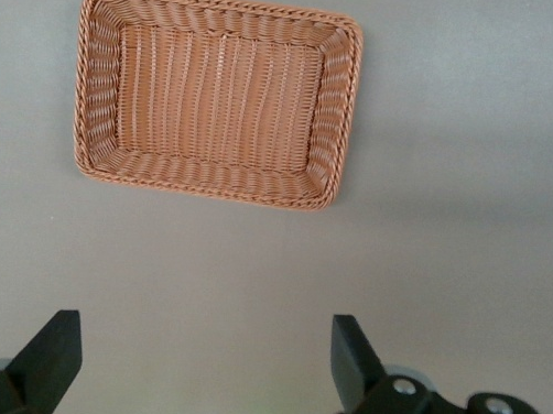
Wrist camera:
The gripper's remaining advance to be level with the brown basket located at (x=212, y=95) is 42.2cm.
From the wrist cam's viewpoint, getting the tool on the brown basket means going up.
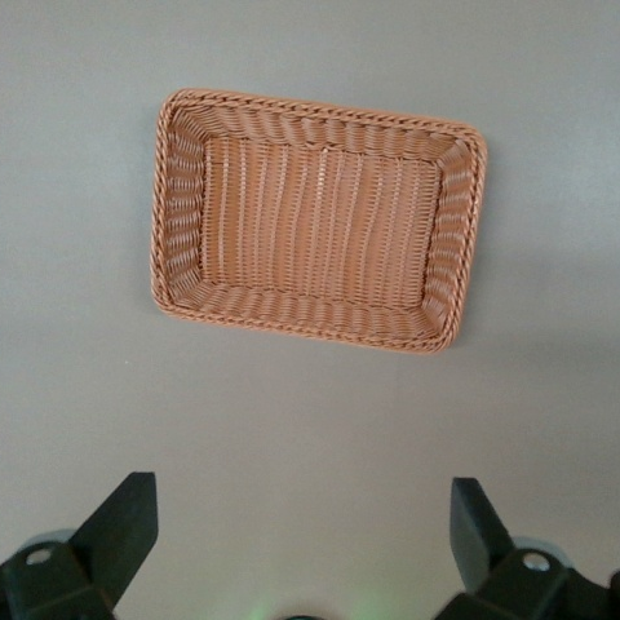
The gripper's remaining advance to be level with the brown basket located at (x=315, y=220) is 42.4cm.
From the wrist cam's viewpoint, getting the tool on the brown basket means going up.
